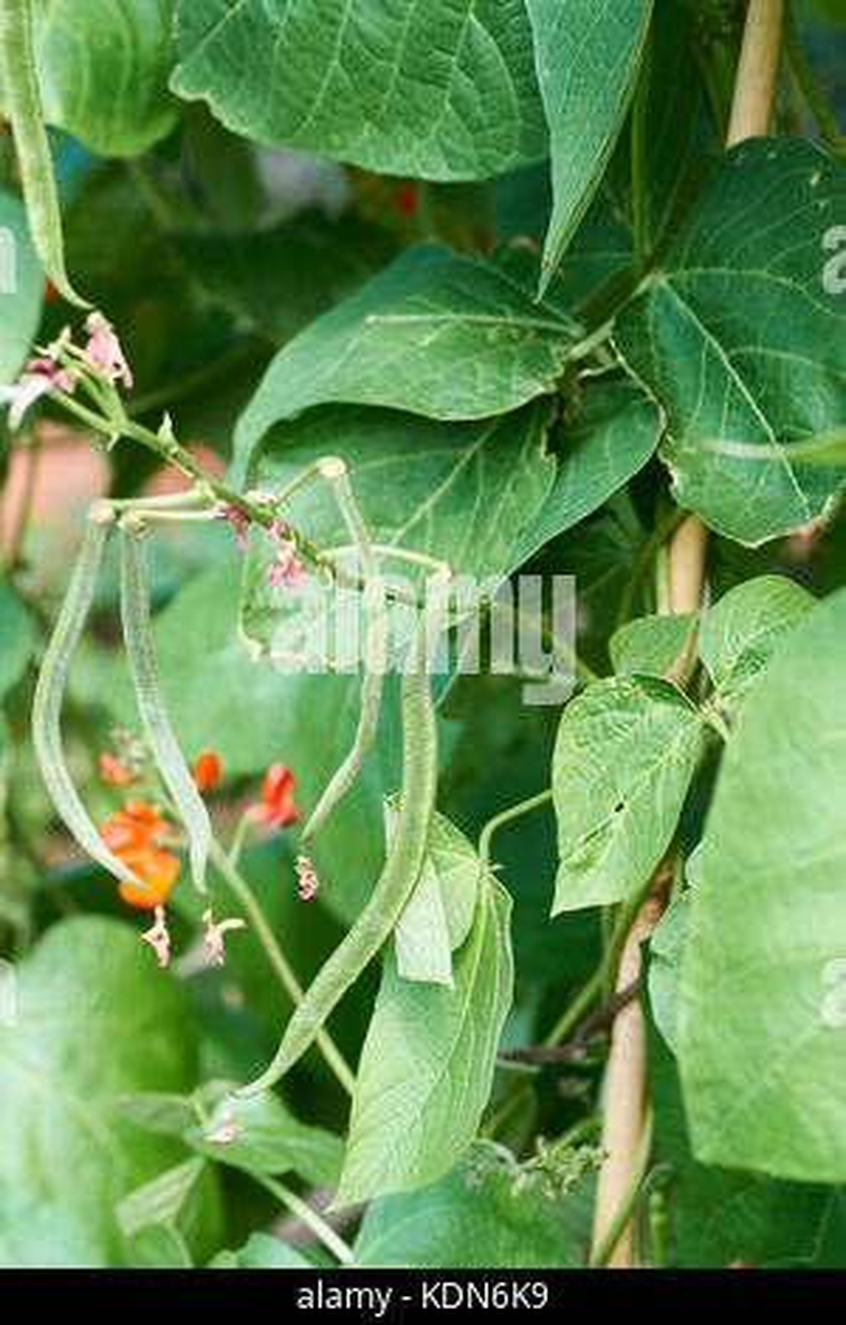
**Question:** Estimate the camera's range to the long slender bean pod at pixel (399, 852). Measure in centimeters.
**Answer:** Approximately 60 cm.

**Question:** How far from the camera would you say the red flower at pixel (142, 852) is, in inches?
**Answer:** Approximately 30 in.

